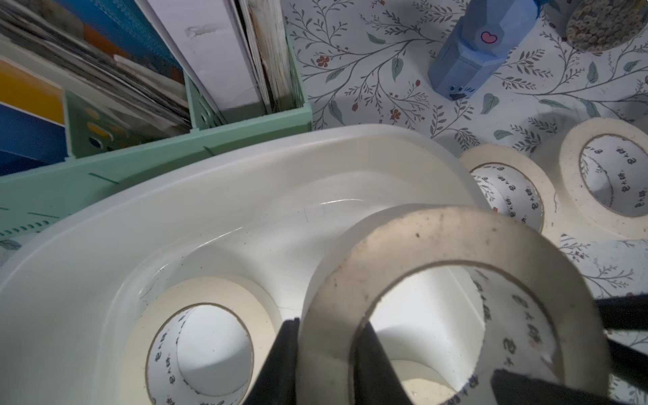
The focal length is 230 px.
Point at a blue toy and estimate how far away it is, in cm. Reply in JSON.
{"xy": [496, 24], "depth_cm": 19.5}
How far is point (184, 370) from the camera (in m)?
0.202
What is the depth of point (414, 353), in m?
0.212
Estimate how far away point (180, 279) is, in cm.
21.8
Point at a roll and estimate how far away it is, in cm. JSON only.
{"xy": [514, 183], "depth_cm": 23.1}
